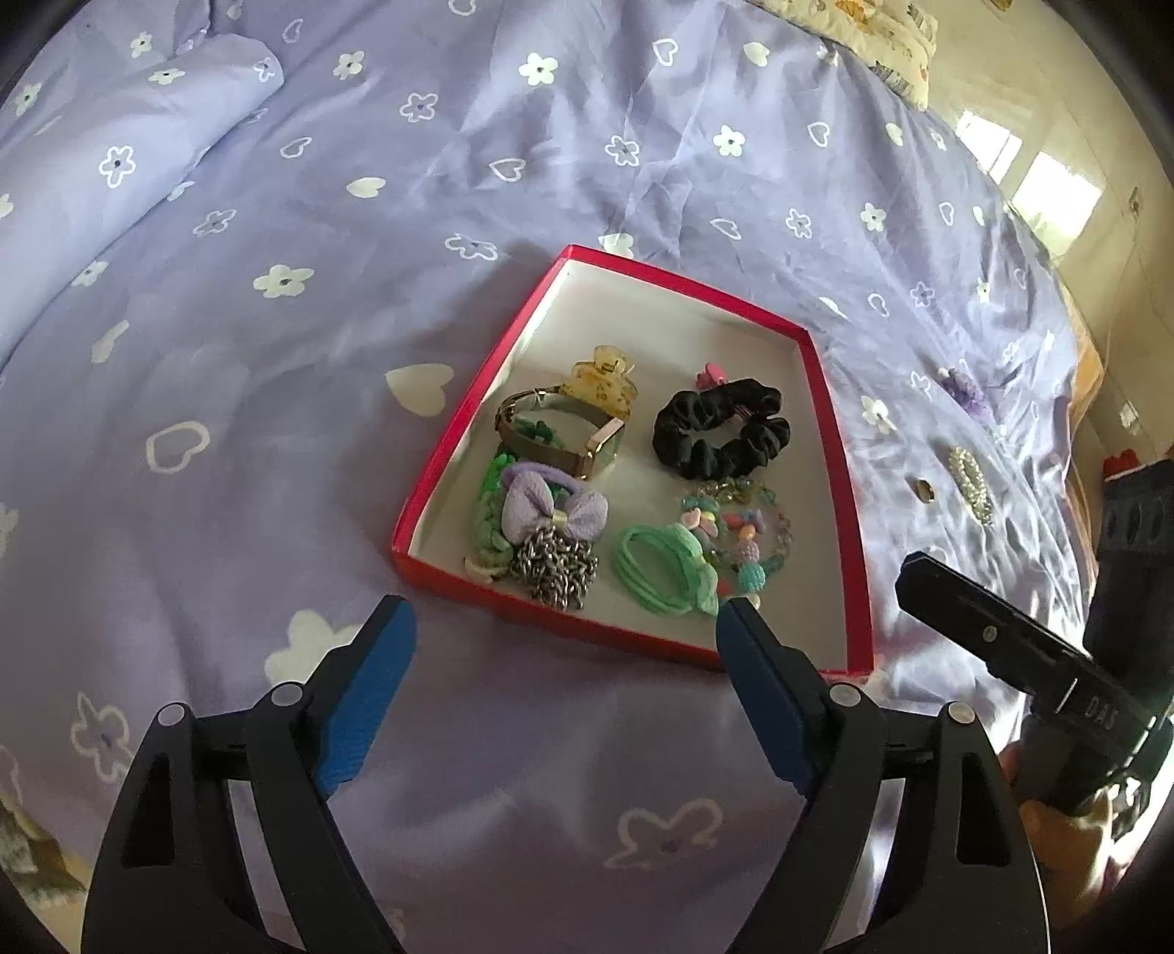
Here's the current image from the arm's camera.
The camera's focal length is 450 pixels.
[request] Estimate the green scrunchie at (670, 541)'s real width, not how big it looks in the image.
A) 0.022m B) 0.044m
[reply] B
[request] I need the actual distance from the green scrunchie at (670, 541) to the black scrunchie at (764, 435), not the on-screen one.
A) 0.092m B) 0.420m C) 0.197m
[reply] A
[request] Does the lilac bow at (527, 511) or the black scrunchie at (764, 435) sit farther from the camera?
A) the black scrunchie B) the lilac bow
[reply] A
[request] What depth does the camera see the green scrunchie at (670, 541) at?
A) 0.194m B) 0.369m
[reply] A
